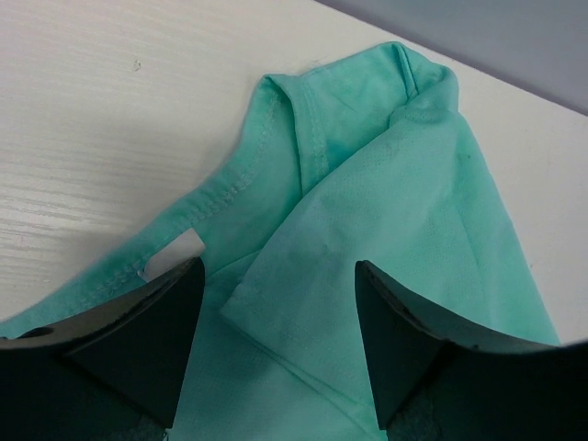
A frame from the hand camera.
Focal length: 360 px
Which has the larger distance to the camera, point (569, 304) or point (112, 180)? -> Point (569, 304)
how far apart point (571, 157) and point (569, 304) -> 10.3 cm
Depth of point (107, 26) from the viewer? -> 13.6 cm
So how much further back is point (571, 157) than point (416, 255), then? -> 6.4 cm
Judging from the image, how far is point (112, 180) from point (107, 26)? -> 5.9 cm
distance from camera to point (207, 385)? -> 15.1 cm
Point (132, 241) — depth? -> 14.0 cm
